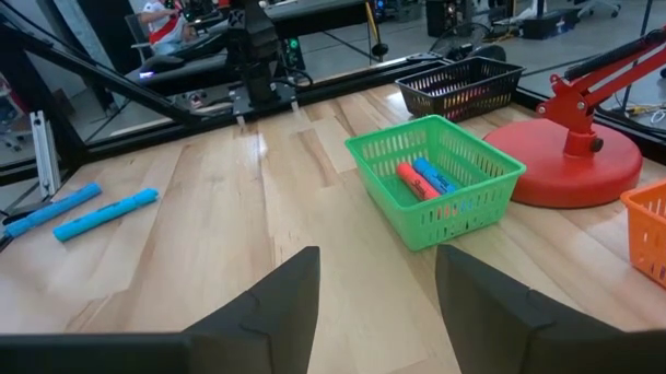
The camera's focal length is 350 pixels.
Question: How big is the sideways gap from the hand to the red marker, and which way?
Answer: Something like 2.2in to the right.

Question: Is the separation between the orange bin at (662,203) and the tool tip below 7.3in? Yes or no?
Answer: no

Question: find the forward offset of the red marker from the fingertips along the gripper's axis
Answer: 10.2in ahead.

